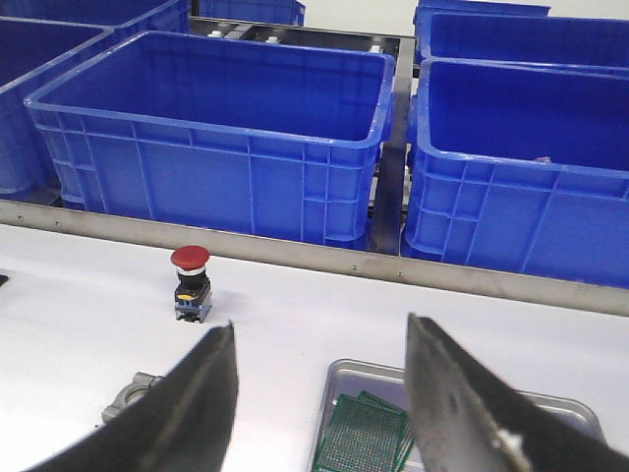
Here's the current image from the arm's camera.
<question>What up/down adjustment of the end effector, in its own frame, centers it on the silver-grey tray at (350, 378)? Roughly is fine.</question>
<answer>You'd move 22 centimeters down.</answer>
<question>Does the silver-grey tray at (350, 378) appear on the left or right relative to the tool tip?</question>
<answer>Should be right.</answer>
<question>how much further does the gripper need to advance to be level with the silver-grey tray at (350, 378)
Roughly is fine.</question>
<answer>28 centimeters ahead.</answer>
